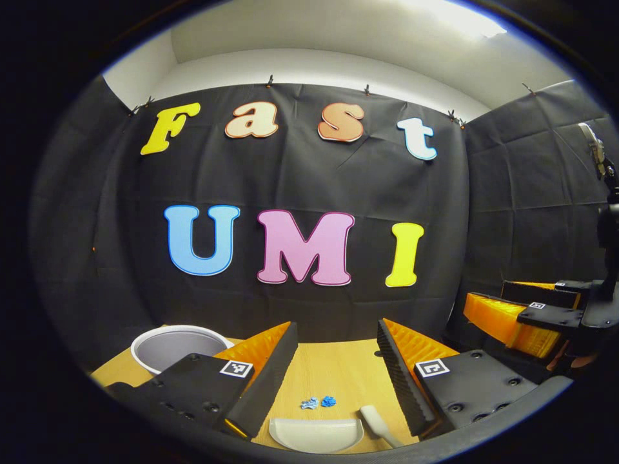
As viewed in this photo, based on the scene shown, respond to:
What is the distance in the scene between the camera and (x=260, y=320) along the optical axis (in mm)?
597

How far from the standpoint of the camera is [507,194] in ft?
1.49

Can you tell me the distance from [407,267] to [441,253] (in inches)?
6.13

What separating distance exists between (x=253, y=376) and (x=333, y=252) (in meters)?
0.54

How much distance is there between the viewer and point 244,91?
1.941 ft

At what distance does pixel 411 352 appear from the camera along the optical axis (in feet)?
0.25

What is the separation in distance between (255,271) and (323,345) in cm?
35.2

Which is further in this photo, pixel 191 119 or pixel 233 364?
pixel 191 119

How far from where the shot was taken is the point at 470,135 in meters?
0.60

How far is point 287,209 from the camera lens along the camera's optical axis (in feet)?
1.97

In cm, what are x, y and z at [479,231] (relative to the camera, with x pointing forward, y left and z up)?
(58.3, -64.5, 0.3)

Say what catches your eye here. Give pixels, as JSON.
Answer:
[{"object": "small broom", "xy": [376, 424]}, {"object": "table", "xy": [343, 374]}, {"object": "white dustpan", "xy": [317, 434]}, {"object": "trash", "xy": [330, 401]}, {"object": "garbage bin", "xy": [177, 345]}]

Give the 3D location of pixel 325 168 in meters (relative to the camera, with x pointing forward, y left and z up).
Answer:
(0.604, -0.045, 0.224)

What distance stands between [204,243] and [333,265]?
415mm

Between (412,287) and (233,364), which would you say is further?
(412,287)

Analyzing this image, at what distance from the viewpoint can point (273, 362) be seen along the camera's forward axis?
3.29 inches

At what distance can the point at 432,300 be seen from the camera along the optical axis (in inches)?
24.65
